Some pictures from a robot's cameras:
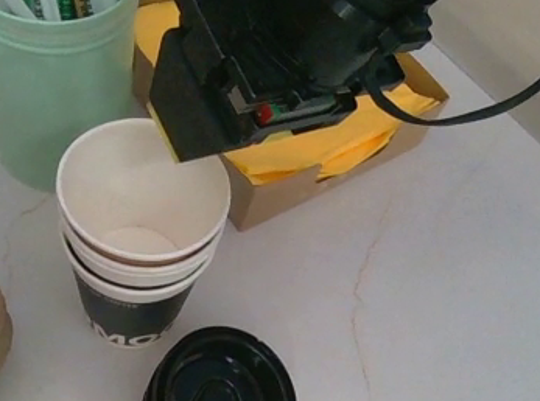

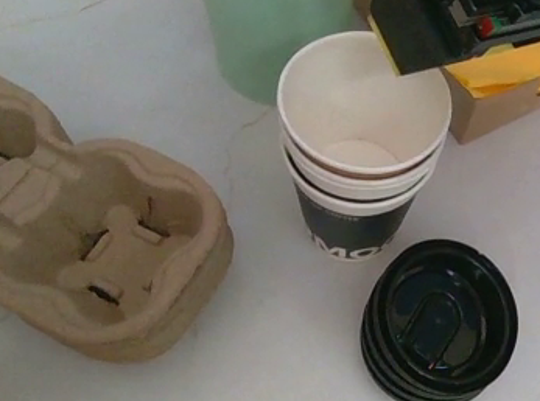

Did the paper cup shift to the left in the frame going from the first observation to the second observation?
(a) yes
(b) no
(b)

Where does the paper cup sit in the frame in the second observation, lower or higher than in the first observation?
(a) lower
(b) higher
(b)

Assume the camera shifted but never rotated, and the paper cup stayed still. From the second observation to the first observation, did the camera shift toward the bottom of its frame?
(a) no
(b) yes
(a)

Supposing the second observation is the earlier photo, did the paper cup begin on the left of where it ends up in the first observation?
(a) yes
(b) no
(b)

